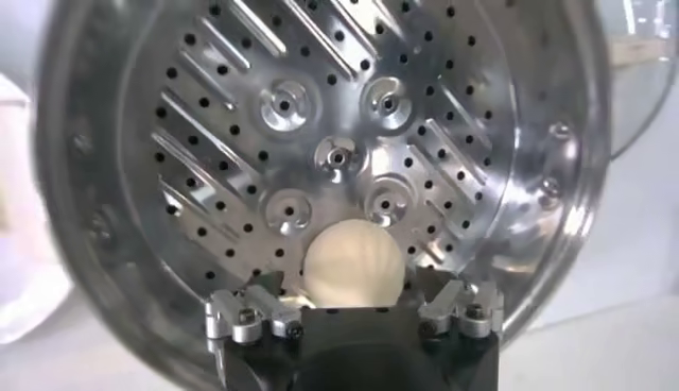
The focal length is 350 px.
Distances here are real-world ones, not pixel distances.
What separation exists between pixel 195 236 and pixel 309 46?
150 millimetres

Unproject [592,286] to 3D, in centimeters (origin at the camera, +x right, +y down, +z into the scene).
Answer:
(38.5, 12.9, 53.0)

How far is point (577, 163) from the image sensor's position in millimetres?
218

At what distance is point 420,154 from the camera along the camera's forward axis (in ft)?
0.861

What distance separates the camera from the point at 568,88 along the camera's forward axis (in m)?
0.215

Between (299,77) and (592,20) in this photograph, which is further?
(299,77)

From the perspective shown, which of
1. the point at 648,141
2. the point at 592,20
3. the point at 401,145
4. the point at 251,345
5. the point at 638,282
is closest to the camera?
the point at 251,345

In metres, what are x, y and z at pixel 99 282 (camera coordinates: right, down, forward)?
(-0.120, 0.040, 0.171)

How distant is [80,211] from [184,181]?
7.3 cm

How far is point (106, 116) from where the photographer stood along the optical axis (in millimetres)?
193

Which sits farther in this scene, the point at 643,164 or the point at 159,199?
the point at 643,164

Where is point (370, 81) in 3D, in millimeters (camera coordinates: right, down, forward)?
(20, -82, 239)

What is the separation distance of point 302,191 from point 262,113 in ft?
0.197

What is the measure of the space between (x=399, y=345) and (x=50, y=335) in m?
0.437

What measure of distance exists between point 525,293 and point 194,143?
0.789 feet

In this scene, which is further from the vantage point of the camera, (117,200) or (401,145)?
(401,145)

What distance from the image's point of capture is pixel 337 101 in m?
0.238

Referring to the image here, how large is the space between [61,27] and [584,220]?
0.286 meters

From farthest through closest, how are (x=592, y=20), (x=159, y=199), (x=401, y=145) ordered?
1. (x=401, y=145)
2. (x=159, y=199)
3. (x=592, y=20)

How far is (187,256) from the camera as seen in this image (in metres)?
0.247

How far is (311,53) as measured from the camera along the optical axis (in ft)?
0.742

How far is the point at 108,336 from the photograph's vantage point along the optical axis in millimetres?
402

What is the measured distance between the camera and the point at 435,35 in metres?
0.240
